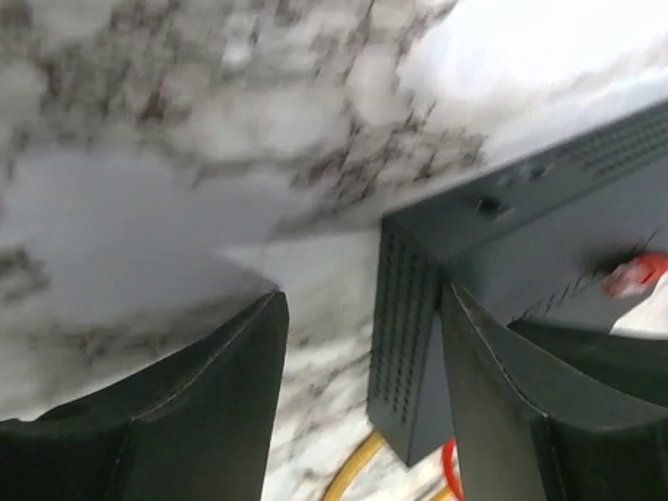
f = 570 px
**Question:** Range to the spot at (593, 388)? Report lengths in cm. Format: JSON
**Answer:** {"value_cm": 7.7}

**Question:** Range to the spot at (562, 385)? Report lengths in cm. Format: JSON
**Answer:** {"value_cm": 7.9}

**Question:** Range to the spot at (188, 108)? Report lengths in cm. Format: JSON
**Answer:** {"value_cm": 10.8}

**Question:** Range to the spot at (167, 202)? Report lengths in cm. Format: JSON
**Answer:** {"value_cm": 11.8}

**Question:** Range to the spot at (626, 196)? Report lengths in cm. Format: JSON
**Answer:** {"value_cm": 18.5}

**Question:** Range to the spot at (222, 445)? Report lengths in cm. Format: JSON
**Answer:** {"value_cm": 9.5}

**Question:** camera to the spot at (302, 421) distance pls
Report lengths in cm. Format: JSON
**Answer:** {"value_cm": 19.8}

